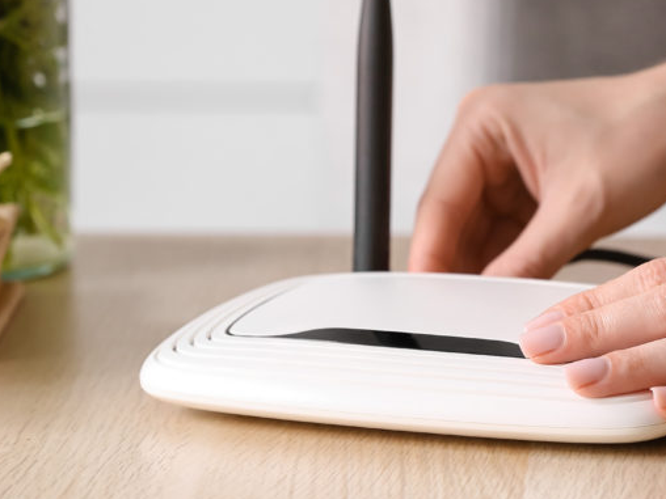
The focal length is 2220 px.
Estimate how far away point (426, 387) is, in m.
0.69
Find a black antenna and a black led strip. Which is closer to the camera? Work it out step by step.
Black antenna: at (374, 79), depth ≈ 81.1 cm
Black led strip: at (404, 339), depth ≈ 71.5 cm
Comparison: 71.5 < 81.1
Closer to the camera: black led strip
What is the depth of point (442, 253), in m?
0.86
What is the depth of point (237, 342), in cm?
72.3
